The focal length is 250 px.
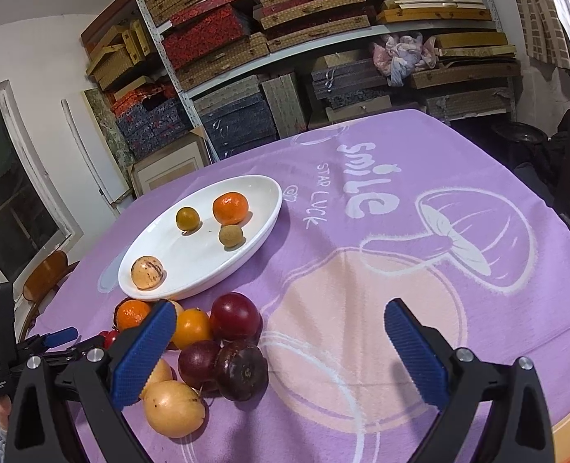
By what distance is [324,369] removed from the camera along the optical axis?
0.501 ft

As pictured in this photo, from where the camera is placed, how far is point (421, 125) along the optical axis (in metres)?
0.438

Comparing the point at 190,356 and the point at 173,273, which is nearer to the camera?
the point at 190,356

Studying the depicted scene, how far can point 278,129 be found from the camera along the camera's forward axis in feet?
4.355

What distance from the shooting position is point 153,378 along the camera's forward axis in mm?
157

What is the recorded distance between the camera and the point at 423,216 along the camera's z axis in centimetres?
23.8

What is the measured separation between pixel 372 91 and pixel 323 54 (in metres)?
0.337

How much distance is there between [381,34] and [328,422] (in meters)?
1.443

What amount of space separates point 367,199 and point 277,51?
1.138 metres

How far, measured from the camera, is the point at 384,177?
0.324 m

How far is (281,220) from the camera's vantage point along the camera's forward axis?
0.321 metres

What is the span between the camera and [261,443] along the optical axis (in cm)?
12.0

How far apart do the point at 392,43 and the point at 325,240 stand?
4.137 feet

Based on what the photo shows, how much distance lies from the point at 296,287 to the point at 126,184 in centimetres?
172.9

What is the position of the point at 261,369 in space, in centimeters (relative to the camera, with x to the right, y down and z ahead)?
(-1.6, 9.6, 15.8)

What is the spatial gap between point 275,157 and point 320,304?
423 millimetres

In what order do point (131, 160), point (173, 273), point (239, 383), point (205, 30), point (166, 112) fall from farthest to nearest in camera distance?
point (131, 160), point (166, 112), point (205, 30), point (173, 273), point (239, 383)

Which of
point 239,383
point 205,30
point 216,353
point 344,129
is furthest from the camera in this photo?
point 205,30

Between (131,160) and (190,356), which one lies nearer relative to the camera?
(190,356)

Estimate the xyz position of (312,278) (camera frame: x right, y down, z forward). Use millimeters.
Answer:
(25, 42, 225)

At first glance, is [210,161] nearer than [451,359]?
No

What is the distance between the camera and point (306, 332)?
18.2 cm

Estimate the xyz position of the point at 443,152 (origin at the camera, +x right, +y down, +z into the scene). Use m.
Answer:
(0.246, -0.123, 0.325)
